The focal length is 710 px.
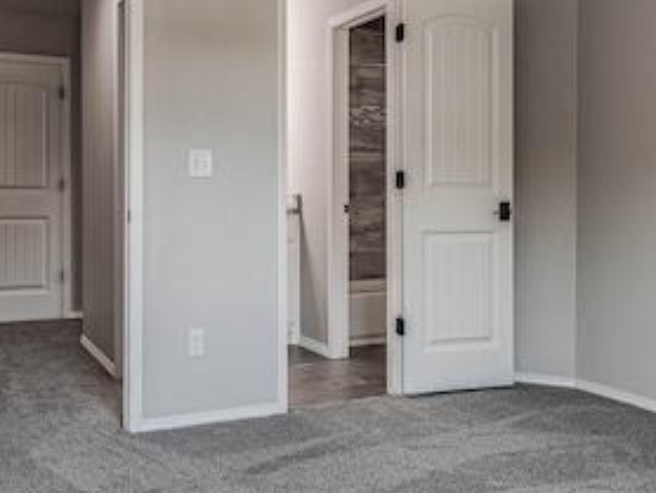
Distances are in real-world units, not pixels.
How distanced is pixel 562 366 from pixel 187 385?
208 centimetres

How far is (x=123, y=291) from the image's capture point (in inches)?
122

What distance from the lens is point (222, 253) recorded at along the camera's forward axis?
3164 millimetres

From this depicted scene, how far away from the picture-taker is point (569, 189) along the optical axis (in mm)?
4003

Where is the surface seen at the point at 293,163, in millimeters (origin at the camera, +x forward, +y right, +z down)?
(4828, -256, -575)

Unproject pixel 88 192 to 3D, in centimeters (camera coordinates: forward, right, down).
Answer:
(443, -157, -36)

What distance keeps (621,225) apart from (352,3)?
1.90 m

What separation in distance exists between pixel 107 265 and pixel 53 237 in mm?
2122

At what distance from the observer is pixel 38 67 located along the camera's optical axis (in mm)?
5569

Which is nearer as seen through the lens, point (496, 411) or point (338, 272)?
point (496, 411)

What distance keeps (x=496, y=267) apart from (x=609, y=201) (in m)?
0.64

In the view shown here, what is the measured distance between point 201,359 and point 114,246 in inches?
36.7

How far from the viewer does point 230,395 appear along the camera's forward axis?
3.22 m

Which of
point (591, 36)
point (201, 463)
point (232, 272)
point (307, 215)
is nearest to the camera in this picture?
point (201, 463)

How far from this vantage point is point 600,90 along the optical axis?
12.5ft

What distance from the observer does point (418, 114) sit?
3.64 meters

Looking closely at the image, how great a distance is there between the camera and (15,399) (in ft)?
11.0

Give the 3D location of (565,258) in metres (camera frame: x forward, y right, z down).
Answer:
(4.03, 1.24, 0.05)

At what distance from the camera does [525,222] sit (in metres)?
4.07

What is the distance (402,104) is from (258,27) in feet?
2.84

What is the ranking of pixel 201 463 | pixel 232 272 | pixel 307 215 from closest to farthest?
1. pixel 201 463
2. pixel 232 272
3. pixel 307 215

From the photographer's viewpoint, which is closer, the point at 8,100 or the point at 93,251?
the point at 93,251

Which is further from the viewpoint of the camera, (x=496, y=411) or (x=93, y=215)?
(x=93, y=215)
